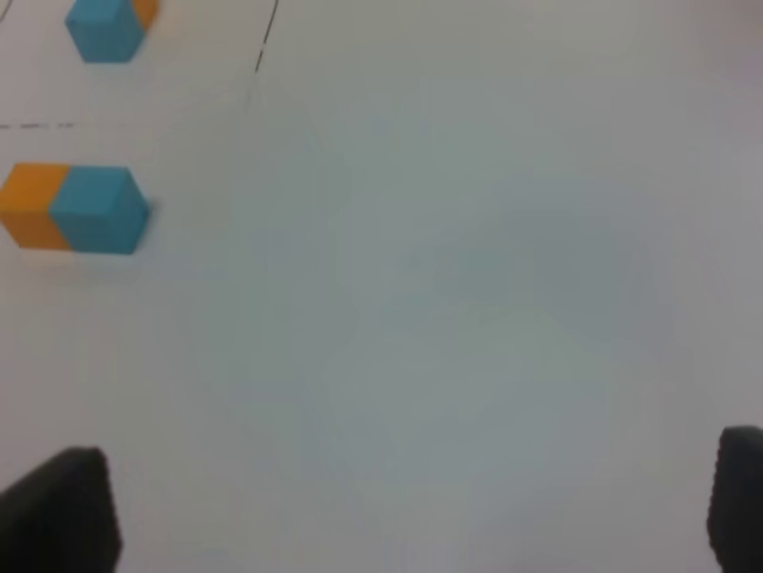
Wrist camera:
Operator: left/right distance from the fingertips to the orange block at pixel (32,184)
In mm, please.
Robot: left 210
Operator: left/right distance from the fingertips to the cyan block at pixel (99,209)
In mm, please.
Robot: left 164
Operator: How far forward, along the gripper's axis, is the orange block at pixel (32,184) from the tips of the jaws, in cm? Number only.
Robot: 35.3
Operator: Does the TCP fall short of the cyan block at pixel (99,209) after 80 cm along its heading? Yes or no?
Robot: no
